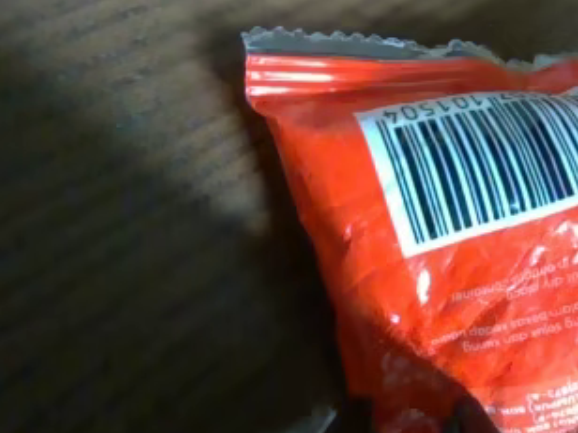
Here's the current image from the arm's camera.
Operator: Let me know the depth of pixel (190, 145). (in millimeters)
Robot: 88
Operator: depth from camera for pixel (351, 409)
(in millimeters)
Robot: 86
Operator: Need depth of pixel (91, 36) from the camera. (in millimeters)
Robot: 81
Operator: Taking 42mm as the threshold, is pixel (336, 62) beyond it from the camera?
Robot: yes
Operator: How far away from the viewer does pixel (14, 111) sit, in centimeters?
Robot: 7.7
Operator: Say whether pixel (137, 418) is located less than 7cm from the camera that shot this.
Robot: no
